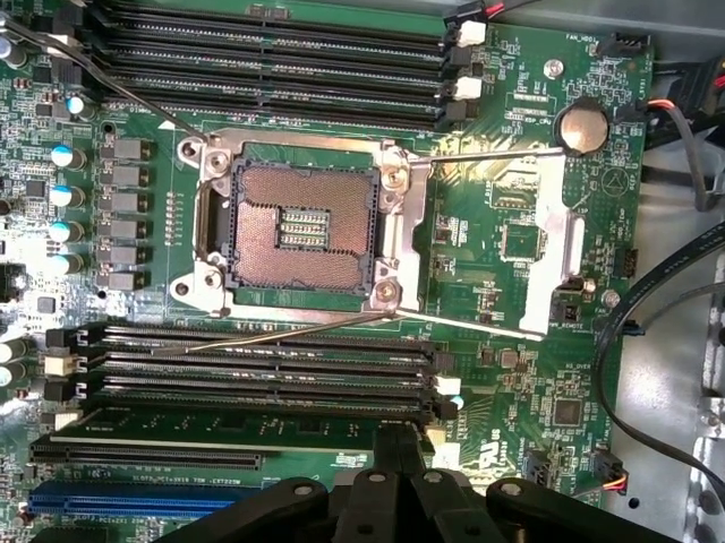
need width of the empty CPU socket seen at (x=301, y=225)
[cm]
5.8 cm
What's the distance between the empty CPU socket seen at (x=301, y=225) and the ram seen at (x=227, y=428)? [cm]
8.4 cm
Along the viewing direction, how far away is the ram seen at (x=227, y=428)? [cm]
16.8 cm
